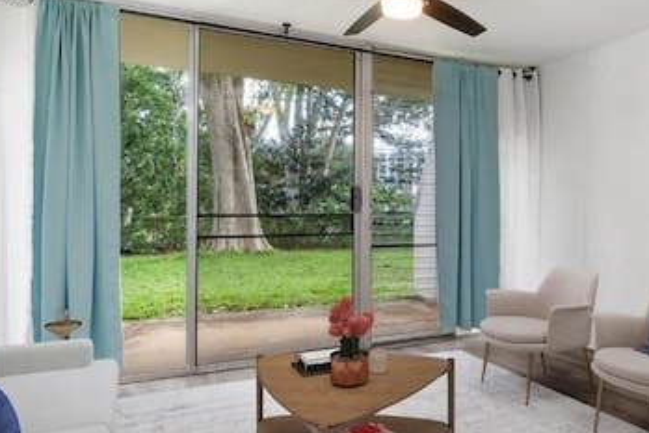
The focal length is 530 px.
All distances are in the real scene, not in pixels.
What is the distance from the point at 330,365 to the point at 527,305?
181 cm

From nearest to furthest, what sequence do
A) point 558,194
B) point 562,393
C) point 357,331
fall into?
point 357,331
point 562,393
point 558,194

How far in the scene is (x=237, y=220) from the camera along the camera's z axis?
481 cm

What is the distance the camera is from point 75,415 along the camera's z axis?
2.36 m

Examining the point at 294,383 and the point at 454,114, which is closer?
the point at 294,383

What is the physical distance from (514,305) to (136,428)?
2477 mm

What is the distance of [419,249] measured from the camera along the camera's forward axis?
4956 millimetres

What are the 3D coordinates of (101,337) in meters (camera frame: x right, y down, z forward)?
(-1.41, 0.79, 3.83)

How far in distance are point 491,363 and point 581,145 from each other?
83.4 inches

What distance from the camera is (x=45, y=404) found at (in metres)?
2.46

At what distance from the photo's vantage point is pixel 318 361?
2.60 metres

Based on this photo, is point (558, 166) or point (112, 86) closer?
point (112, 86)

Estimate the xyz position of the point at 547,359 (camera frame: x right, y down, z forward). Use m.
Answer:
(1.77, 1.13, 3.95)

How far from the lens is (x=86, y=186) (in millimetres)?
3761

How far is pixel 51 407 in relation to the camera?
7.94 feet

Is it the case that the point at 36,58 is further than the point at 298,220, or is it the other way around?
the point at 298,220

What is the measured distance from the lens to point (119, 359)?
153 inches

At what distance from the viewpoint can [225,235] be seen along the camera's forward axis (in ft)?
15.6

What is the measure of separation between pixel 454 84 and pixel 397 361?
2971 millimetres

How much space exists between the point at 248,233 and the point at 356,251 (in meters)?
0.97

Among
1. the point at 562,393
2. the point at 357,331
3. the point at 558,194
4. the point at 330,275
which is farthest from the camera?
the point at 330,275

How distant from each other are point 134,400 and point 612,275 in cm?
366

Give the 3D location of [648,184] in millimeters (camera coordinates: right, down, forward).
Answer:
(2545, -249, 3786)
